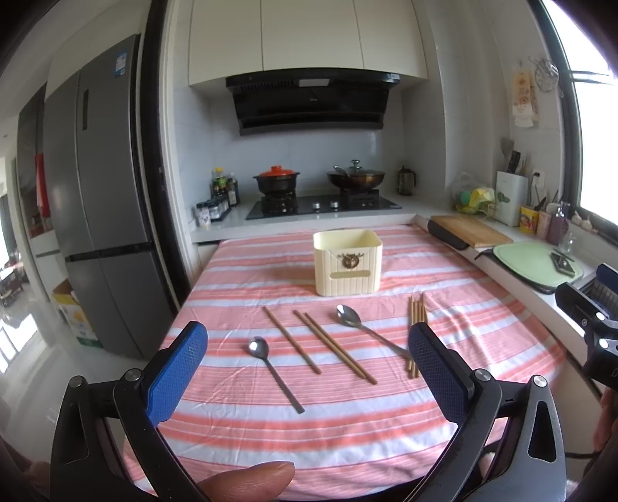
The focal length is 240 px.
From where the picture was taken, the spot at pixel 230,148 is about 1341 mm away.
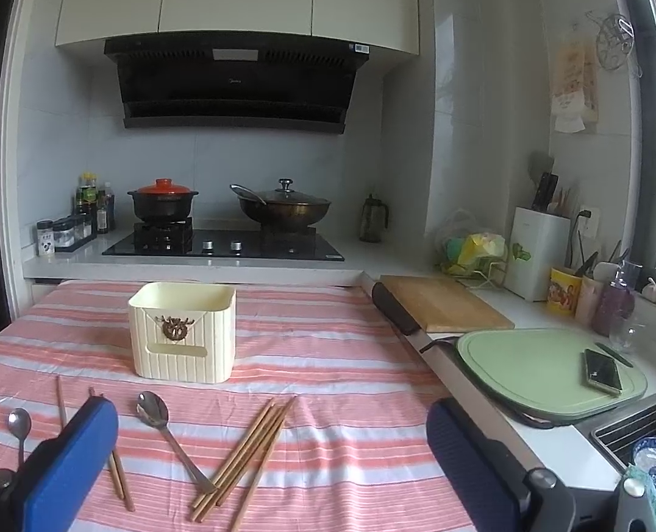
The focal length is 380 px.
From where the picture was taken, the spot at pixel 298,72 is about 1240 mm away.
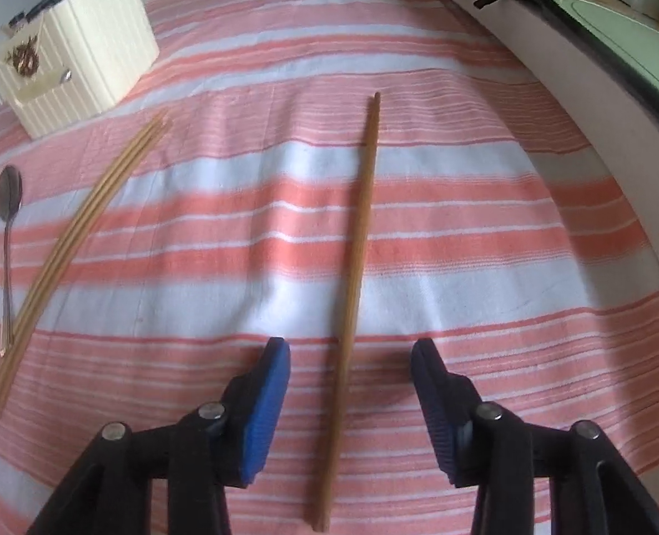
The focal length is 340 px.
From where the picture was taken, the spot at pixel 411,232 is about 149 mm away.
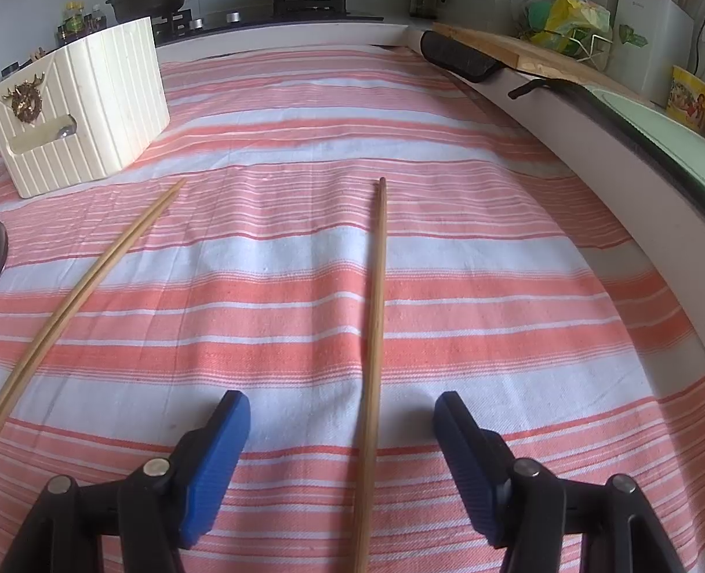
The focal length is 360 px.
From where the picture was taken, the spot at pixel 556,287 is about 159 mm away.
